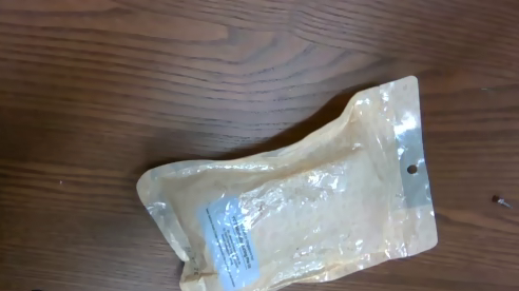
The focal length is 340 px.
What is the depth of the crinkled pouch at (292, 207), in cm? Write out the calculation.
Physical size ≈ 22.1 cm
Opposite edges: (175, 251), (424, 159)
Size in pixels = √((424 - 175)² + (251 - 159)²) = 265 px
Depth = focal length × physical size / size in pixels = 340 × 22.1 / 265 = 28.4 cm
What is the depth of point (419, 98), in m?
0.266
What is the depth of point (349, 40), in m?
0.275
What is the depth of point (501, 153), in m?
0.315
